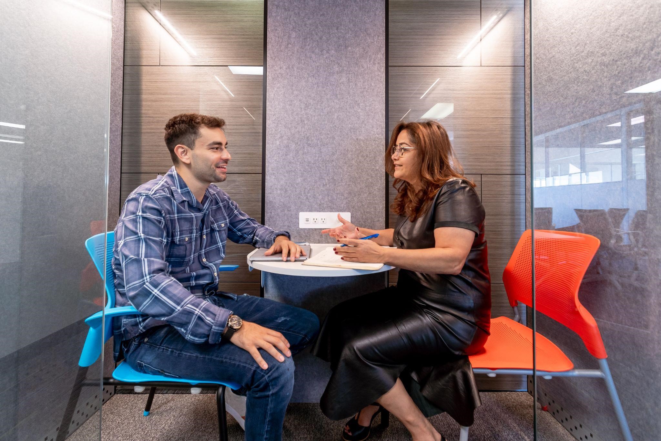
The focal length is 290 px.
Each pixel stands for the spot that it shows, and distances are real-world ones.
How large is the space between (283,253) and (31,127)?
913 mm

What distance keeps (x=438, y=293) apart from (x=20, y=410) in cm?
135

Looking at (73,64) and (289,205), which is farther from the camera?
(289,205)

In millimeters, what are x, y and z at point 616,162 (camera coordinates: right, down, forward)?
(598, -120, 616)

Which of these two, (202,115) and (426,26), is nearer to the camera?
(202,115)

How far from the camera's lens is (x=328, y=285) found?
190 centimetres

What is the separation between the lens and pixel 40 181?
717 millimetres

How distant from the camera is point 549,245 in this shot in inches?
31.2

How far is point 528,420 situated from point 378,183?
1.61 metres

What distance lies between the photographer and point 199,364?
1.07 m

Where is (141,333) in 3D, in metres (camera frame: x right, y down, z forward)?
(-0.74, 0.44, 1.16)

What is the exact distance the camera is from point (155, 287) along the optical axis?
105cm

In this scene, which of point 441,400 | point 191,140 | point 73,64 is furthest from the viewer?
point 191,140

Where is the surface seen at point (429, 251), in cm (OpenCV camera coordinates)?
(41, 13, 122)

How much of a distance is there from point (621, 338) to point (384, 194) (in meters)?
1.38

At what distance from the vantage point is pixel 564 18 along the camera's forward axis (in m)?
0.67

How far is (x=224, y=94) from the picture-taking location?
1975 mm

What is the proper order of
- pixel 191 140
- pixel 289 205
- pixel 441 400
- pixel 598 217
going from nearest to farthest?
pixel 598 217 → pixel 441 400 → pixel 191 140 → pixel 289 205

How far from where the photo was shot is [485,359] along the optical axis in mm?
1208

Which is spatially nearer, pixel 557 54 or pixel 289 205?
pixel 557 54

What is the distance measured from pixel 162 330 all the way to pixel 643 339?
1.42 meters

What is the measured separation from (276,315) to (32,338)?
904 mm

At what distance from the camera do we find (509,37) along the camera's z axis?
198 cm
